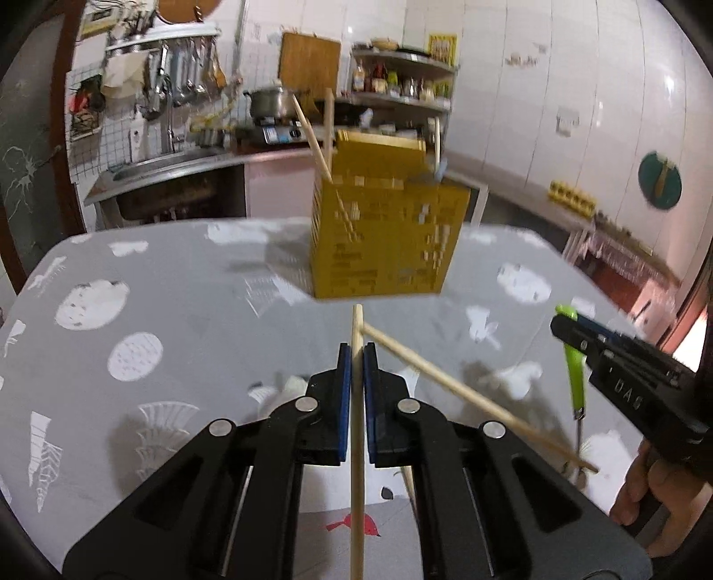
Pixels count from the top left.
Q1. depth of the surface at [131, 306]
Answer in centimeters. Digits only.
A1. 22.8

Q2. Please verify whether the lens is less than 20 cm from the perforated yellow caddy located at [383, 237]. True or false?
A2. false

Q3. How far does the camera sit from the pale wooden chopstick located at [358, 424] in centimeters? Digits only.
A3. 10.0

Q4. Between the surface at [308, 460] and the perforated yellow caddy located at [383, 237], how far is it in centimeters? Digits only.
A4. 22.6

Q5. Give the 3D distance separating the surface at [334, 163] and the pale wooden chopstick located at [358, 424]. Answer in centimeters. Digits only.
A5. 25.9

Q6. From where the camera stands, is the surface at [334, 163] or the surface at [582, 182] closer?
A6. surface at [334, 163]

